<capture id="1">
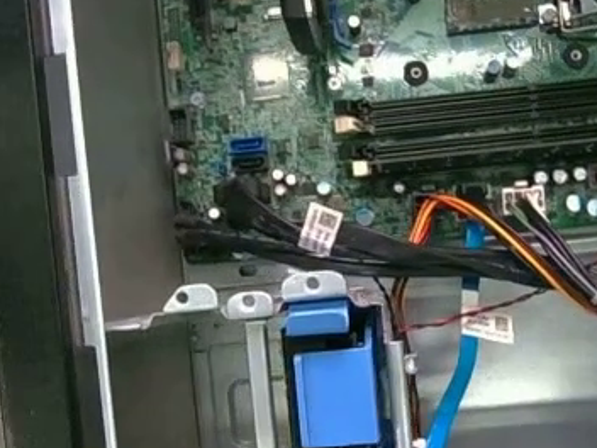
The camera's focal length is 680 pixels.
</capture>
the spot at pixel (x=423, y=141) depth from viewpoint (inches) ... 12.4
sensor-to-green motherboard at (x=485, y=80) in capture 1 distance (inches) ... 12.6
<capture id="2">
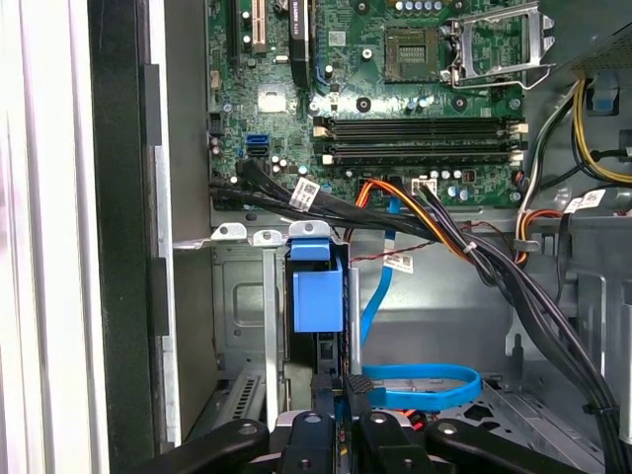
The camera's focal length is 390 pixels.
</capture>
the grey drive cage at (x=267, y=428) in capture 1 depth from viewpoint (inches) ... 7.2
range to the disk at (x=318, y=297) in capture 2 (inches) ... 6.6
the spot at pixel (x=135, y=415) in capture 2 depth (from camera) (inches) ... 6.0
